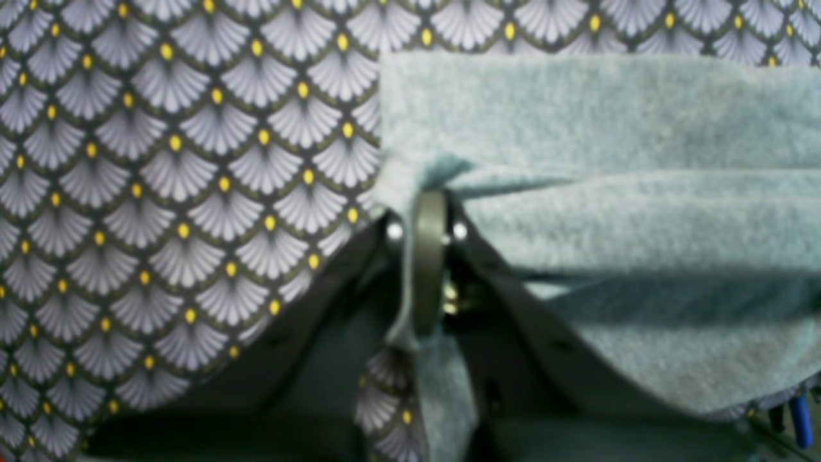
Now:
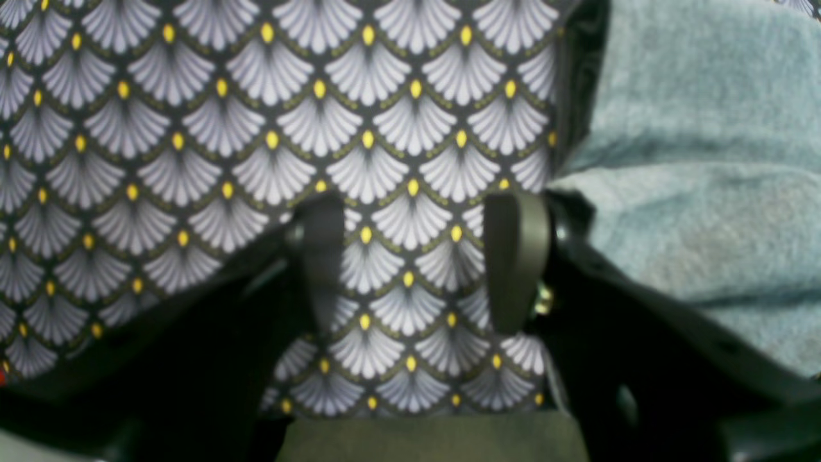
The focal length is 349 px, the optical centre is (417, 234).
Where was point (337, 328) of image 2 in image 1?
hidden
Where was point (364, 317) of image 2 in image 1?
hidden
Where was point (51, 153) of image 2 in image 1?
out of view
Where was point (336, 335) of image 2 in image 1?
hidden
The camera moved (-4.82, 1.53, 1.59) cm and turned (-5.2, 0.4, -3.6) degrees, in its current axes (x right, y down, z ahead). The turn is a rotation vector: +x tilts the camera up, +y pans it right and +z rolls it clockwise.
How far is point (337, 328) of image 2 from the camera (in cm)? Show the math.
Match in image 1: hidden, so can't triangulate
Estimated depth ≈ 15.6 cm
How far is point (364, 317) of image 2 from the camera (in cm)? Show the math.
Match in image 1: hidden, so can't triangulate
Estimated depth ≈ 15.6 cm
